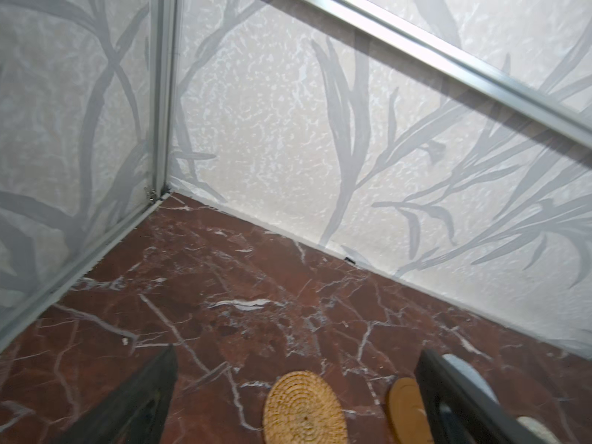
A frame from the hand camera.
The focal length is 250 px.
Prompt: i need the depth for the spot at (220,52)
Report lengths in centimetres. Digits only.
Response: 42.8

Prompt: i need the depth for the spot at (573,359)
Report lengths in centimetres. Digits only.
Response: 60.7

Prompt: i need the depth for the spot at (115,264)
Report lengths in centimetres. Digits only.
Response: 36.6

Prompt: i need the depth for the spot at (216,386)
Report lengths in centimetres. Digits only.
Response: 30.1

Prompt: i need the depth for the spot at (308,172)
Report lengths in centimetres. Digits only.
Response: 52.0

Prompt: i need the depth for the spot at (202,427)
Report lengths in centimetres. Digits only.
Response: 26.9

